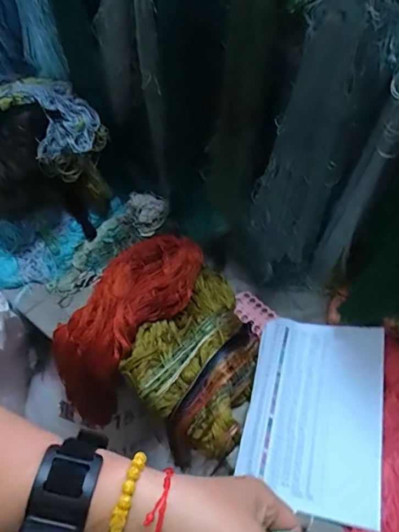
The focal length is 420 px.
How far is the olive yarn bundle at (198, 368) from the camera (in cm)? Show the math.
Endpoints: (144, 324), (222, 458)
Real span: about 26.3 cm
Span in pixels = sqrt((222 - 144)^2 + (458 - 324)^2) = 155 px
Depth = focal length * real span / span in pixels = 420 * 26.3 / 155 = 71.3 cm
